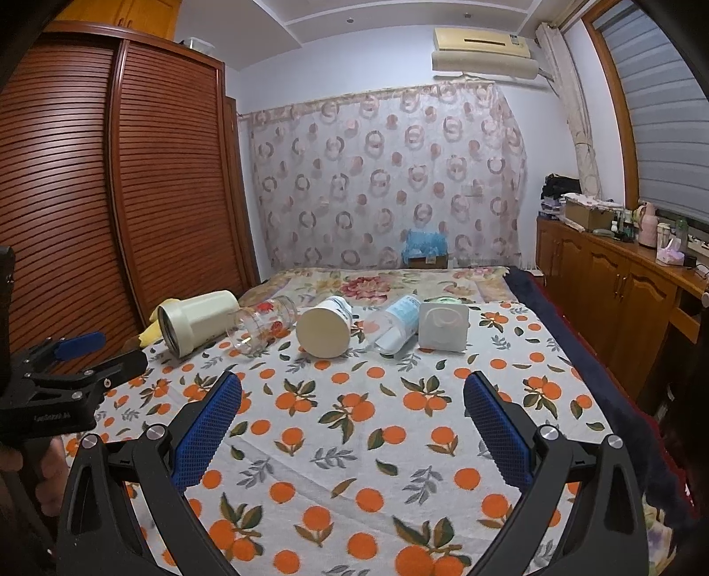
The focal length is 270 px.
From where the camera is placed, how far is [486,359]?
0.991ft

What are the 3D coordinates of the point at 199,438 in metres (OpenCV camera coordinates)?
(-0.049, 0.045, 0.070)

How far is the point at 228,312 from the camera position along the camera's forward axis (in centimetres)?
43.3

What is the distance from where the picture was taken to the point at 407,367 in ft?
1.03

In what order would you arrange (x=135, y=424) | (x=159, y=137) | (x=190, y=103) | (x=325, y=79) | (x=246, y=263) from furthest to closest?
(x=325, y=79), (x=246, y=263), (x=190, y=103), (x=159, y=137), (x=135, y=424)

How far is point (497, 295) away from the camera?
1.11m

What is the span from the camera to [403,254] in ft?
7.22

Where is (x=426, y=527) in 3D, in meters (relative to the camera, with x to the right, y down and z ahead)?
(0.051, 0.157, 0.133)

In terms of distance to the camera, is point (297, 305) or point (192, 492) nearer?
point (192, 492)

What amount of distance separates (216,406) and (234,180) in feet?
5.25

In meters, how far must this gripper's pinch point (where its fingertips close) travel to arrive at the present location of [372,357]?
0.22

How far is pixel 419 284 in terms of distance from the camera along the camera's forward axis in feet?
4.37

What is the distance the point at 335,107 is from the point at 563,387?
7.810ft

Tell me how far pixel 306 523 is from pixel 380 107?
238.4 cm

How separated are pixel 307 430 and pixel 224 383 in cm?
16.8

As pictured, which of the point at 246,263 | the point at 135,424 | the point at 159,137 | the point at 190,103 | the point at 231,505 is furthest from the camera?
the point at 246,263

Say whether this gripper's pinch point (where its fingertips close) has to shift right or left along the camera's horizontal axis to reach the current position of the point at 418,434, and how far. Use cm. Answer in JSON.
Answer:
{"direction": "right", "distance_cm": 5.7}

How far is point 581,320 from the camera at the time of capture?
4.078ft

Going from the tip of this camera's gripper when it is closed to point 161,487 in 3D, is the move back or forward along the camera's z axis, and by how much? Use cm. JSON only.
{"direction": "back", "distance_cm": 8.8}

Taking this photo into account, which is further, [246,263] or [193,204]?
[246,263]

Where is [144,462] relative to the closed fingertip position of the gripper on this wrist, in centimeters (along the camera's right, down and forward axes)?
(-5.7, 0.8, -8.2)

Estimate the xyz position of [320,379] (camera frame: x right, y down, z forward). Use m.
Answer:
(-0.039, 0.096, 0.313)

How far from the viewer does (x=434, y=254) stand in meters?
2.01

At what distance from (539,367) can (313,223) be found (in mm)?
2218

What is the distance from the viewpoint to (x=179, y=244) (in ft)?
3.28

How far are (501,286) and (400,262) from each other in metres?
1.14

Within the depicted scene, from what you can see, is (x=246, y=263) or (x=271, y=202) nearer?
(x=246, y=263)
